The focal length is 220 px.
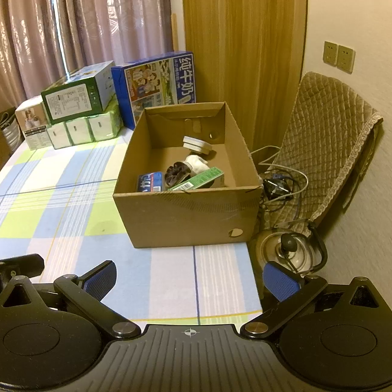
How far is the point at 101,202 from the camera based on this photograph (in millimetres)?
489

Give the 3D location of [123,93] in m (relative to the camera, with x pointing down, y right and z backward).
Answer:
(-0.327, -0.225, -0.639)

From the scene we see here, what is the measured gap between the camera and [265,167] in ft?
3.561

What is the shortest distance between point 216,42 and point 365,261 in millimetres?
947

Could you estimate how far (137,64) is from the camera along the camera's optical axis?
0.589 meters

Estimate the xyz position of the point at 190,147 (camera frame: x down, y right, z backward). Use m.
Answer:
(-0.120, -0.012, -0.557)

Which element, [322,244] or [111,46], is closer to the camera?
[322,244]

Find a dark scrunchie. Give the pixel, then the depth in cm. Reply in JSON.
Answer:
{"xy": [176, 173], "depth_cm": 45.8}

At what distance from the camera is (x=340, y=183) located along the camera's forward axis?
1.988 ft

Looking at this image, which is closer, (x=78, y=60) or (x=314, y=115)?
(x=314, y=115)

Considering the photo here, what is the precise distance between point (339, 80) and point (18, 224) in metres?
1.085

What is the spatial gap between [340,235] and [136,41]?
1694 mm

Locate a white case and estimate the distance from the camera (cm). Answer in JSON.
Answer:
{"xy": [197, 144], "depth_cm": 54.6}

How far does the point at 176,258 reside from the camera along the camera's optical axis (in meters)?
0.379

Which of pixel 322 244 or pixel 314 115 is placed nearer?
pixel 322 244

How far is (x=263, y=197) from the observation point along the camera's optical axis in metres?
0.932

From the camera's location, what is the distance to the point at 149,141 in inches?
23.09

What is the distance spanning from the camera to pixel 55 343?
4.0 centimetres

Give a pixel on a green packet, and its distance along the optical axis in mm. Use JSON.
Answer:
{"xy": [199, 179], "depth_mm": 437}

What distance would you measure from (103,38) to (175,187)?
1497 mm
